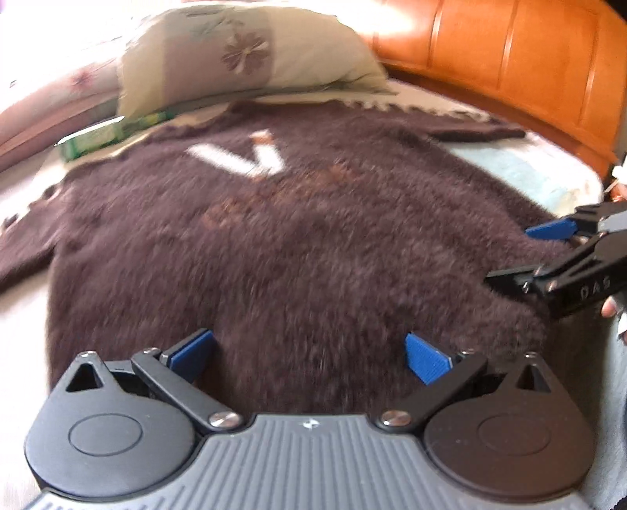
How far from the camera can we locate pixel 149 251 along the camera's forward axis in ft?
0.595

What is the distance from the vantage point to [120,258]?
176 mm

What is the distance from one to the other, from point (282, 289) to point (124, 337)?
0.094 meters

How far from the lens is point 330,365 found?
0.422 ft

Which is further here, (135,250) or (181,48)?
(181,48)

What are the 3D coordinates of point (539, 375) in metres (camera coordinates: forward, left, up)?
(0.067, -0.074, -0.036)

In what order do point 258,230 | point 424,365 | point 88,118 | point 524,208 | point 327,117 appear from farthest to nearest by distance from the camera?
point 88,118 → point 327,117 → point 524,208 → point 258,230 → point 424,365

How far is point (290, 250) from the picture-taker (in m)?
0.184

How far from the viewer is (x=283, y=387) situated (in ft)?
0.394

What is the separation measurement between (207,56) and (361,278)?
570 millimetres

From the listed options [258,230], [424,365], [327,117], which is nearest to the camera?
[424,365]

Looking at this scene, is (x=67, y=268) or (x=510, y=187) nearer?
(x=67, y=268)

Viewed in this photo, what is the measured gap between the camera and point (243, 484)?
4.0cm

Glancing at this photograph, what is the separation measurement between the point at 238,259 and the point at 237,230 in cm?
3.1

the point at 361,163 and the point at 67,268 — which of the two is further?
the point at 361,163

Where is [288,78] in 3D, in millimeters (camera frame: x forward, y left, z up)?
(554, 49, 409)

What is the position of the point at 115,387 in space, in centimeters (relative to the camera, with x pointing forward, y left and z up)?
(6.4, 5.6, -3.6)

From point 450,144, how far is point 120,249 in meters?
0.431

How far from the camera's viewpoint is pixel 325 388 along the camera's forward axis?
0.396 ft

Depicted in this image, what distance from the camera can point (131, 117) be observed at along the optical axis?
450 millimetres

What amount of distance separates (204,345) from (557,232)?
11.36 inches

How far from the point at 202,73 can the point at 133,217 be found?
438 mm

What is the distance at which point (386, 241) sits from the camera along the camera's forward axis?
0.193 m
